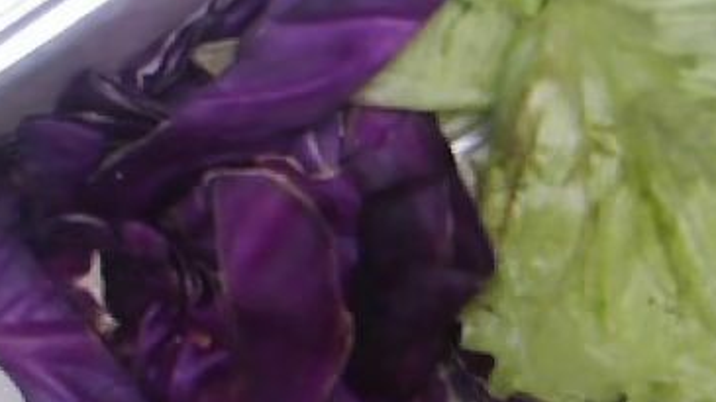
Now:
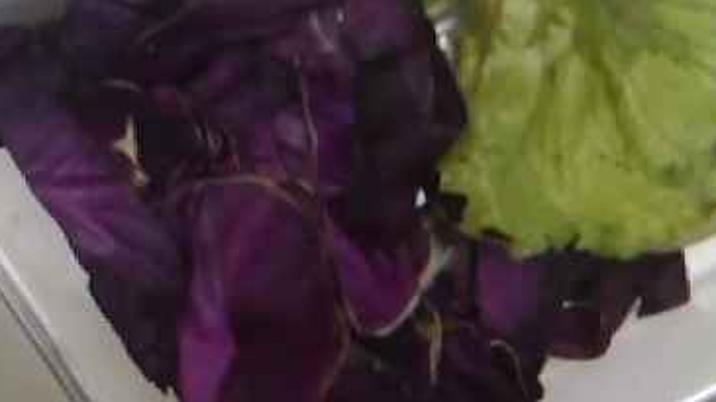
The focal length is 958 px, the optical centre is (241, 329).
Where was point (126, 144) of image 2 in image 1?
[91, 281]
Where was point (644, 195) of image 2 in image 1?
[701, 348]
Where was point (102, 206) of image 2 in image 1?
[62, 358]
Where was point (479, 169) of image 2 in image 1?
[508, 322]
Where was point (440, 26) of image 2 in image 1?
[458, 146]
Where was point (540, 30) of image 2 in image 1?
[582, 162]
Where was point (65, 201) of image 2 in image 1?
[18, 351]
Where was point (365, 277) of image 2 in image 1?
out of view
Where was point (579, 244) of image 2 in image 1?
out of view
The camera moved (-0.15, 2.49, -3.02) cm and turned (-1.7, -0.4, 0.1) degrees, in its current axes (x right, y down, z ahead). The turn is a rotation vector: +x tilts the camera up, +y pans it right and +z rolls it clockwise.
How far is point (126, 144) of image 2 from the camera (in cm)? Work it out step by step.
Same point in image 1: (91, 281)
Lens distortion: small
With the camera's turn undone = (91, 281) rotated by (1.7, 0.4, -0.1) degrees = (97, 253)
Disparity in y = 253 − 144 = 109 px
Pixels from centre = 253 − 329 = -76 px
Depth = (focal length × move down − pixels from centre × move ahead) / disparity = (958 × 2.49 − (-76) × (-3.02)) / 109 = (2385.42 − 229.52) / 109 = 2155.9 / 109 = 19.8 cm
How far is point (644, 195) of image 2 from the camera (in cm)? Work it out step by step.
Same point in image 1: (701, 348)
Lens distortion: small
With the camera's turn undone = (701, 348) rotated by (1.7, 0.4, -0.1) degrees = (709, 319)
Disparity in y = 319 − 195 = 124 px
Pixels from centre = 319 − 329 = -10 px
Depth = (focal length × move down − pixels from centre × move ahead) / disparity = (958 × 2.49 − (-10) × (-3.02)) / 124 = (2385.42 − 30.2) / 124 = 2355.22 / 124 = 19.0 cm
